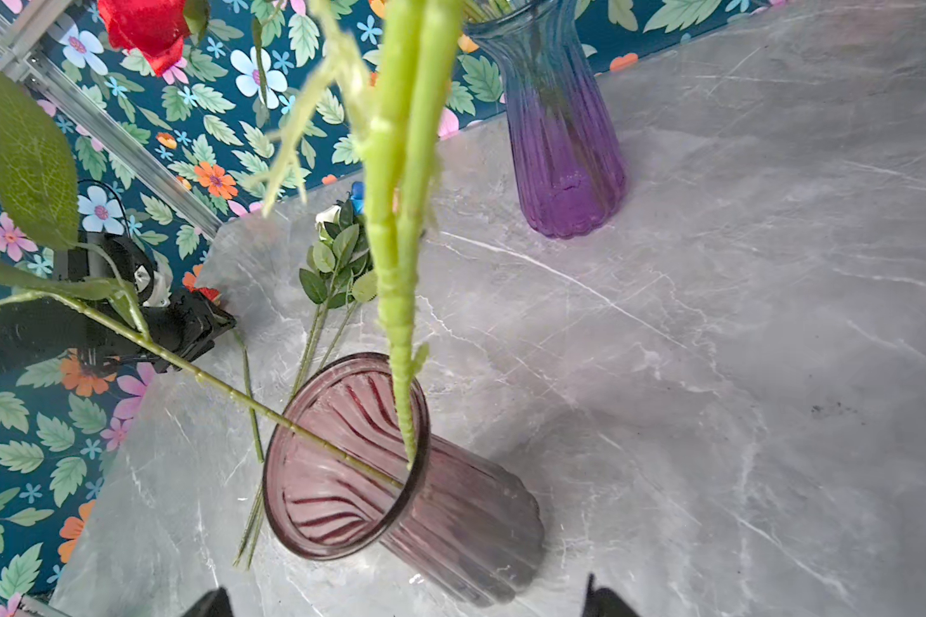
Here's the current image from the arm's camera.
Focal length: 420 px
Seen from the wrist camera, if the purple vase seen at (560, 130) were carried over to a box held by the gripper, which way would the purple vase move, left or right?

left

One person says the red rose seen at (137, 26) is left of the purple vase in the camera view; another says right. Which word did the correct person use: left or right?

left

